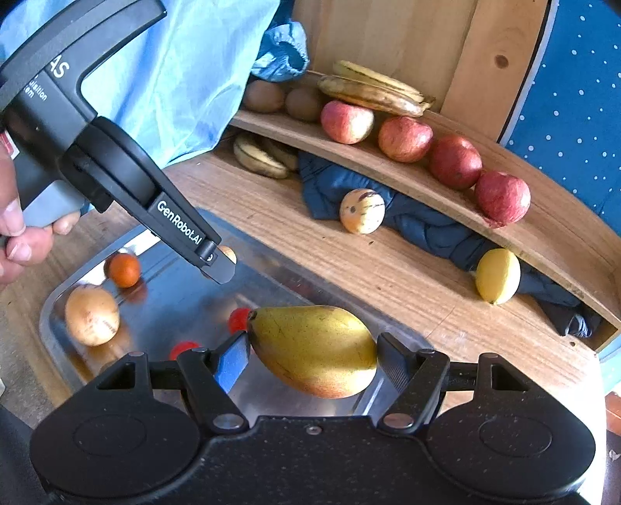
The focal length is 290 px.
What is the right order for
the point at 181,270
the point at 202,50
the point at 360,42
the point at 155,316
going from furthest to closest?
the point at 360,42 > the point at 202,50 > the point at 181,270 > the point at 155,316

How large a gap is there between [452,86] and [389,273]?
268mm

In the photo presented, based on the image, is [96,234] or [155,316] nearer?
[155,316]

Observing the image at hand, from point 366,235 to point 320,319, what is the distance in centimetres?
21.4

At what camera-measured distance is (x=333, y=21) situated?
31.2 centimetres

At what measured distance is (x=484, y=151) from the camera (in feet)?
1.035

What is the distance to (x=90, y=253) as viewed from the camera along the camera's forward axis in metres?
0.230

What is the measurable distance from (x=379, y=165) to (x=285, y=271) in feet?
0.560

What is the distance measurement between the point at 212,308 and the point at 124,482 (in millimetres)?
200

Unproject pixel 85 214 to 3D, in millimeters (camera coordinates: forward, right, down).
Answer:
(263, -274, -65)

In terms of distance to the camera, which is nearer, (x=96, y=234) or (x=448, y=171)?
(x=96, y=234)

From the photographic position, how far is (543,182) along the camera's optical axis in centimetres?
29.1

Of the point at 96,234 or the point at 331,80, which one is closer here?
the point at 96,234

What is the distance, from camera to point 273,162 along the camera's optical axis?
1.192 ft

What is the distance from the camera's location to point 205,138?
366 millimetres

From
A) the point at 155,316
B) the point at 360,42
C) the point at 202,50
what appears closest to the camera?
the point at 155,316

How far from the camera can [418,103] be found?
0.290 metres

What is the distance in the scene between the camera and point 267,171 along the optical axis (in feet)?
1.201

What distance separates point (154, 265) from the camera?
0.241 metres

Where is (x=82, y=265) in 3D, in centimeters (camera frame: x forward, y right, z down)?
(20.1, -21.1, -0.2)

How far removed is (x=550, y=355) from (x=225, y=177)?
18.73 inches

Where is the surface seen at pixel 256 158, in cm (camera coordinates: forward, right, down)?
(36.1, -7.7, -14.6)

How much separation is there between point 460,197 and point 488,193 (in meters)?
0.041
